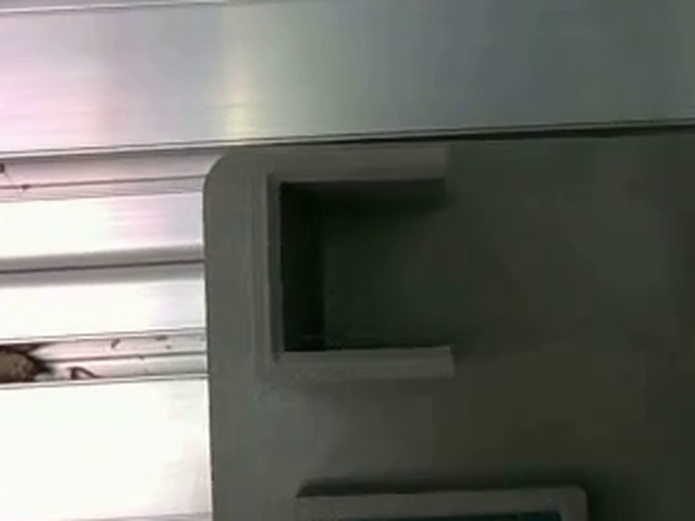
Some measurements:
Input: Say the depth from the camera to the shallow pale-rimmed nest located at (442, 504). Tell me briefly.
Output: Around 16.9 centimeters.
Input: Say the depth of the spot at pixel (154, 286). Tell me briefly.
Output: Around 19.2 centimeters.
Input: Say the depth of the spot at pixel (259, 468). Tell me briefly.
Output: Around 18.1 centimeters.
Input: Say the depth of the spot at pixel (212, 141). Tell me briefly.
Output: Around 19.3 centimeters.
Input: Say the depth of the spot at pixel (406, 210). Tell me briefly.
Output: Around 18.2 centimeters.
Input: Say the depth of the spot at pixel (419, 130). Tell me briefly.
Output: Around 19.2 centimeters.
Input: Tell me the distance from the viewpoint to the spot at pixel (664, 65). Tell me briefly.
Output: Its depth is about 19.1 centimeters.
